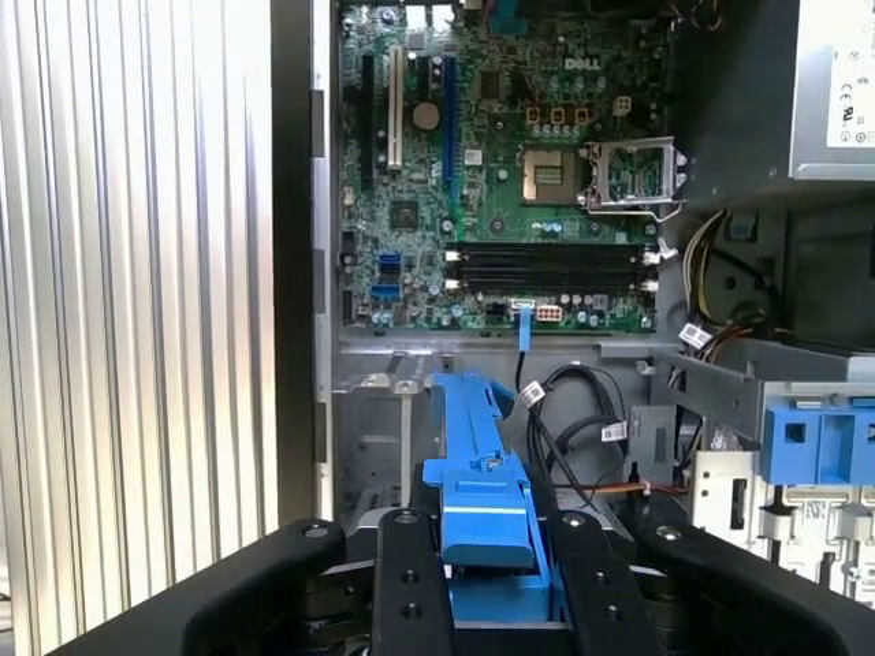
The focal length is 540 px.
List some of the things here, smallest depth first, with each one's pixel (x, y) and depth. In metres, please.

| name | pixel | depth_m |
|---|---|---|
| black RAM slot | [367, 99] | 0.405 |
| green computer motherboard | [465, 172] | 0.412 |
| black RAM slot | [490, 265] | 0.412 |
| black cable | [573, 429] | 0.419 |
| black cable | [778, 306] | 0.426 |
| black cable | [604, 405] | 0.434 |
| corrugated metal panel | [138, 447] | 0.450 |

